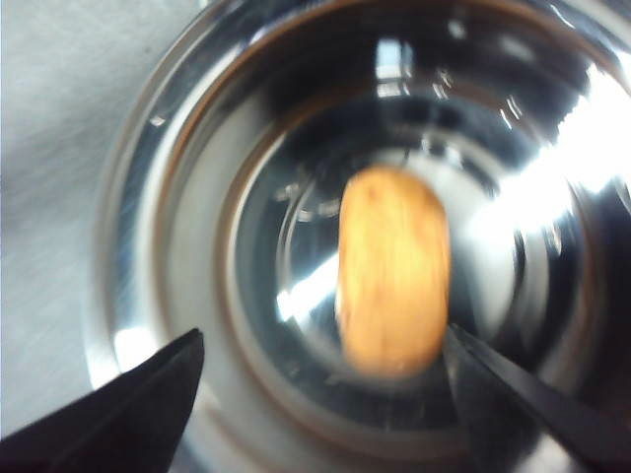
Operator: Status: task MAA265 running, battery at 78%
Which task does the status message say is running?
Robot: Task MAA265
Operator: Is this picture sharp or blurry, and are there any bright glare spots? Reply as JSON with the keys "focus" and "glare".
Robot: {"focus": "blurry", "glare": true}
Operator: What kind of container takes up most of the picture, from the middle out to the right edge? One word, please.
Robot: Bowl
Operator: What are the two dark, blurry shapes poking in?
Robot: The gripper's fingers
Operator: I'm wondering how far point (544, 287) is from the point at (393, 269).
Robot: approx. 3.4 inches
